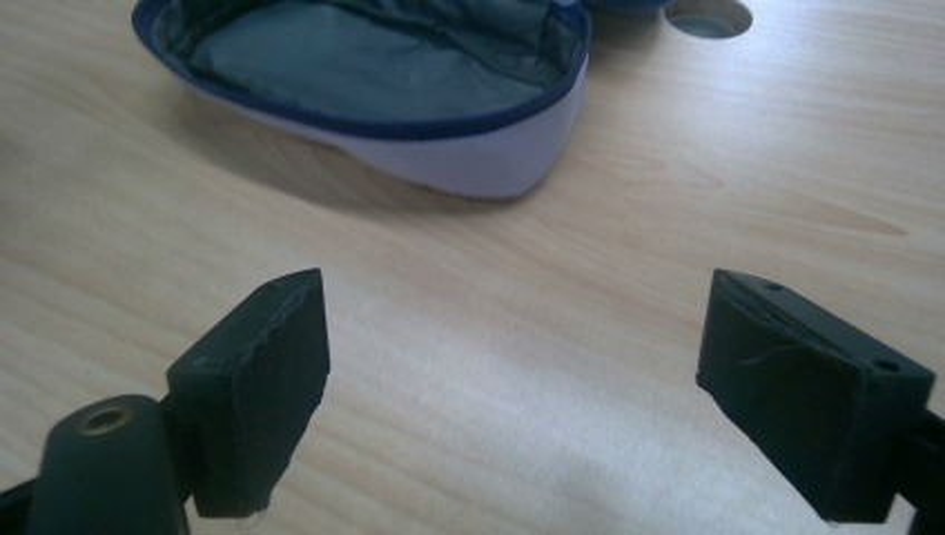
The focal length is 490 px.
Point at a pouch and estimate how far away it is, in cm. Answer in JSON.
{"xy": [435, 83], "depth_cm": 24.9}
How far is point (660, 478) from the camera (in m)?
0.153
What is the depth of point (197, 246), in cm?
21.0
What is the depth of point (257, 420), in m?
0.070
